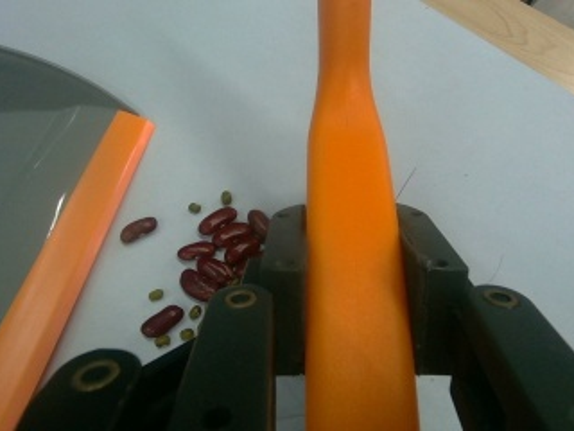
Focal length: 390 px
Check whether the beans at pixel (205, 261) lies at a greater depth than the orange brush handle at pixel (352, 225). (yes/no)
yes
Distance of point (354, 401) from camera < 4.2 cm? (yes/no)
no
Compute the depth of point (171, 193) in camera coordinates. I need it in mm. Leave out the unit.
172
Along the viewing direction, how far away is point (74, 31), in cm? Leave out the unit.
21.5
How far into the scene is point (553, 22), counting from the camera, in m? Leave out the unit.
0.278
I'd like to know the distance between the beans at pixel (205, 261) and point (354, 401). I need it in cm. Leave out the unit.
9.5
